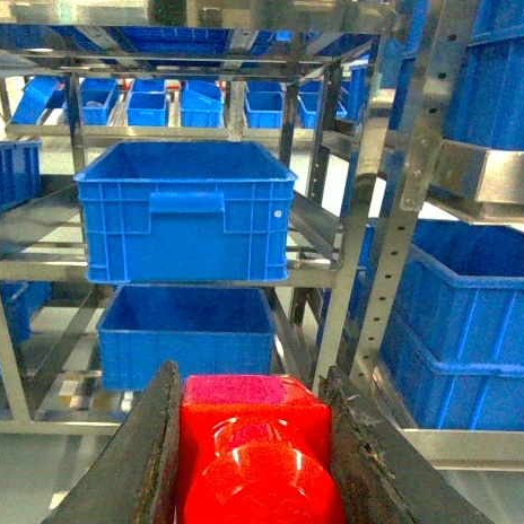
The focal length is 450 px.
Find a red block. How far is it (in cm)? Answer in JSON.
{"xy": [255, 480], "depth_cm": 7.4}
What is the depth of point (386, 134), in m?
0.84
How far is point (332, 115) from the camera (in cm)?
132.6
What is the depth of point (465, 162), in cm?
68.4
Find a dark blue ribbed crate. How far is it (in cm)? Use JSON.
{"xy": [491, 398], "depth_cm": 88.5}
